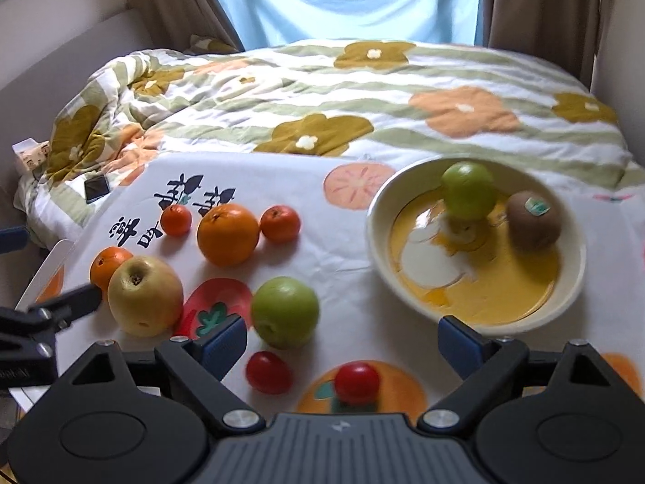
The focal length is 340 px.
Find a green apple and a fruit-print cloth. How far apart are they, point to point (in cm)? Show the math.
Green apple: pixel (285, 308), depth ≈ 23.4 cm
Fruit-print cloth: pixel (626, 318), depth ≈ 22.3 cm
Offset across the image ≈ 30.1 cm
Depth offset = 23.4 − 22.3 = 1.1 cm
Total distance = √(offset across the image² + depth offset²) = √(30.1² + 1.1²) = 30.1 cm
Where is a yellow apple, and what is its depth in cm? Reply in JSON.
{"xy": [146, 289], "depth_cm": 24.7}
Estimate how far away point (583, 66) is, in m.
1.00
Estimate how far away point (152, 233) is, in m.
0.37
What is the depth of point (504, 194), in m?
0.33
